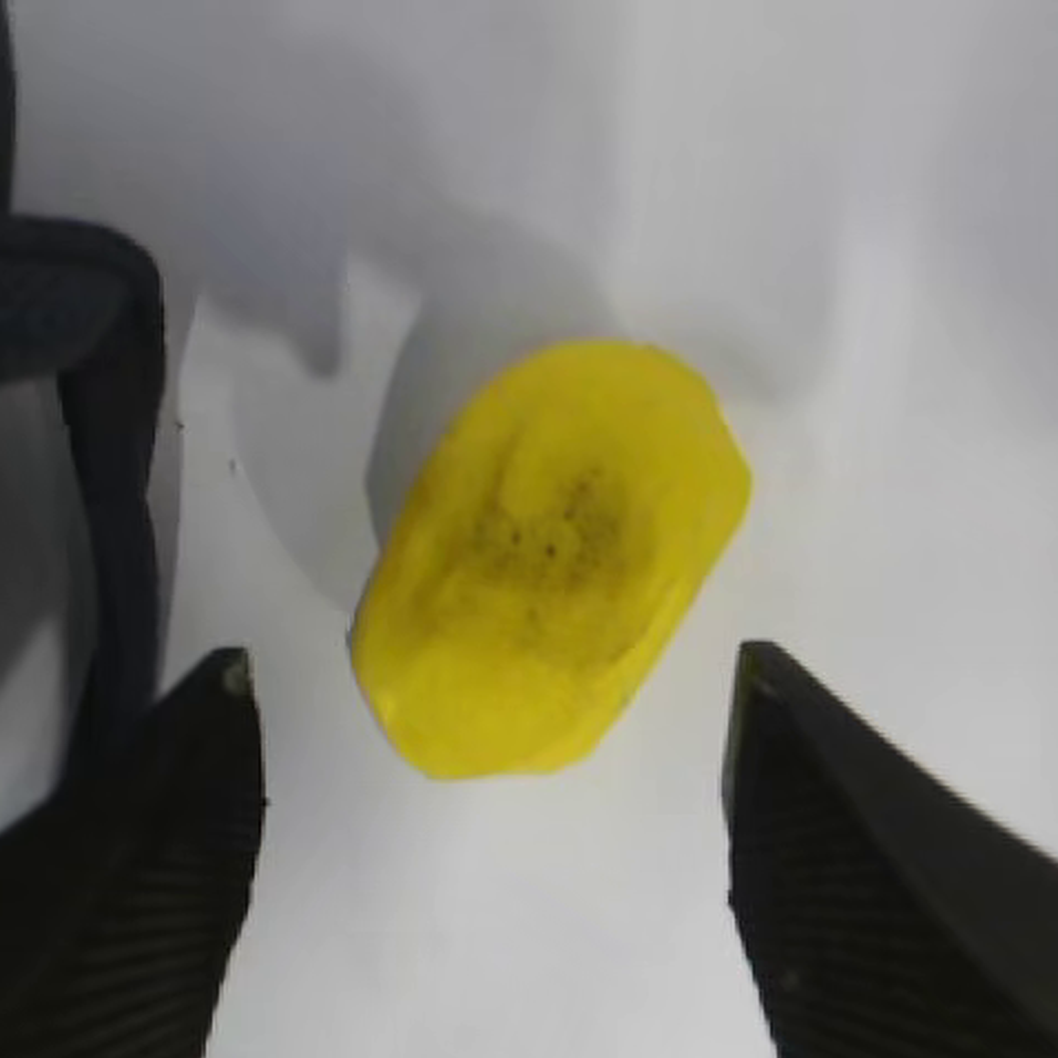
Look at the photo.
The yellow lemon is roughly 4.0 cm across.
By my estimate, the yellow lemon is 13.9 cm from the camera.
